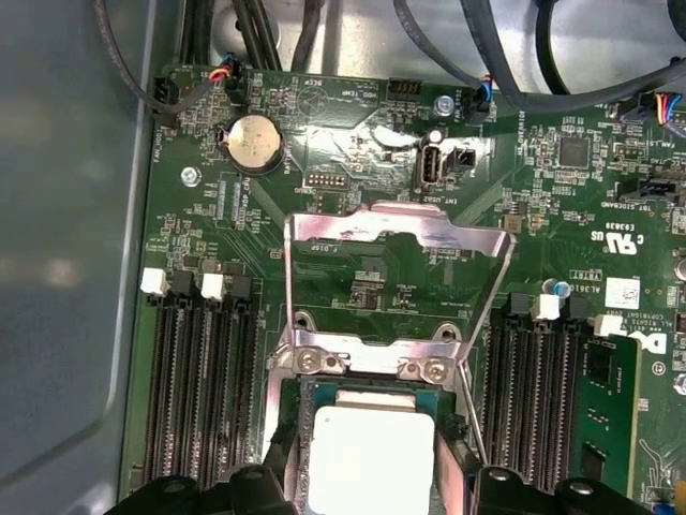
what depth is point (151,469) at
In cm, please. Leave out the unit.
15.7
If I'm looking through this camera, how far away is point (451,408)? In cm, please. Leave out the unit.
15.8
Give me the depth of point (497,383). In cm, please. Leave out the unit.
15.9
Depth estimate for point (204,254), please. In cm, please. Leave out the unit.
16.2
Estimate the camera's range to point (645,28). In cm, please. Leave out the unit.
18.0
